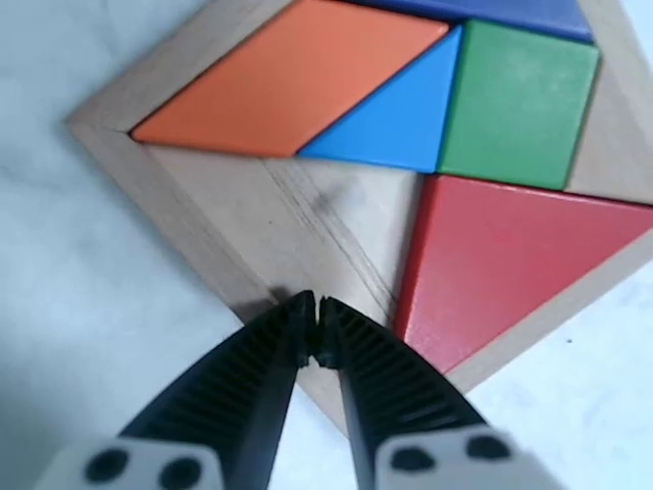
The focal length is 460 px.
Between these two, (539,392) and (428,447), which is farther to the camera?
(539,392)

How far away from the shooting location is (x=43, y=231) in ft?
0.369

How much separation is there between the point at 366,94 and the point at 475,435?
0.261ft

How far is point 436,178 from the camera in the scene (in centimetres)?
12.3

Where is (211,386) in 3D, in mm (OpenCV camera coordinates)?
(-24, 28, 91)

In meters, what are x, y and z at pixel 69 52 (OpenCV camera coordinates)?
(-0.060, -0.044, 0.104)

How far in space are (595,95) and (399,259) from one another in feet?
0.229

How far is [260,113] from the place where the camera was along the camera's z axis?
0.360 feet

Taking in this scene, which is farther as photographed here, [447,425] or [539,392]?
[539,392]

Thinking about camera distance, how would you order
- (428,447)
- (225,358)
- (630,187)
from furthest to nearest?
(630,187)
(225,358)
(428,447)

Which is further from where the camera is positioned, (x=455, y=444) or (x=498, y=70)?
(x=498, y=70)

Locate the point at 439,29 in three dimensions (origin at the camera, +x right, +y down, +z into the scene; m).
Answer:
(0.025, -0.053, 0.113)

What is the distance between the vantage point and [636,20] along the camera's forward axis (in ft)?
0.414

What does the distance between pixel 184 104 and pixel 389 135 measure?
50 millimetres

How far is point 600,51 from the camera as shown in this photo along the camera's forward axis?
12.3cm

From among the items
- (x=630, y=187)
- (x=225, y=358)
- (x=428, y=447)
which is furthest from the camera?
(x=630, y=187)

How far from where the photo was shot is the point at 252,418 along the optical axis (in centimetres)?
8.4

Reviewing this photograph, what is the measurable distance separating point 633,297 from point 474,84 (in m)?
0.089

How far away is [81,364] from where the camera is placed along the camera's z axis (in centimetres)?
12.2

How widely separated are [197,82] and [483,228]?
0.083 meters

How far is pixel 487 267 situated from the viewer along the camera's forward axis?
0.434 feet

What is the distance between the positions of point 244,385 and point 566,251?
10.0 centimetres

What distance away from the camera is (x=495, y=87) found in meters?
0.119
